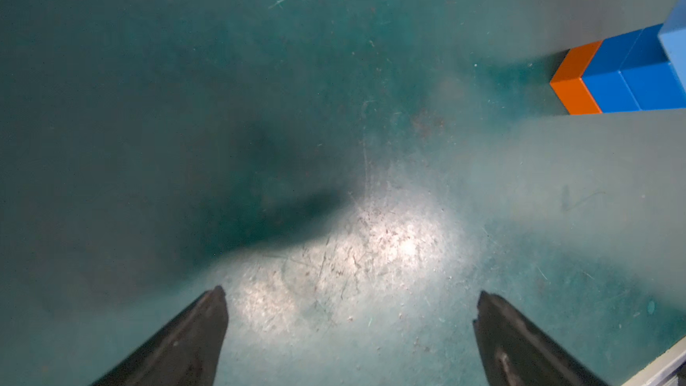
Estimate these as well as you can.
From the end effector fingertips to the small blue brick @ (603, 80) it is 17.7 centimetres.
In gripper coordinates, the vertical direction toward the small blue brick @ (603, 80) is up.
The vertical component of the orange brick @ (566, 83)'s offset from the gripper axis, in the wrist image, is 5.4 centimetres up.
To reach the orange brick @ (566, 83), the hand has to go right.
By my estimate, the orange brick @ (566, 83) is 16.6 centimetres from the camera.
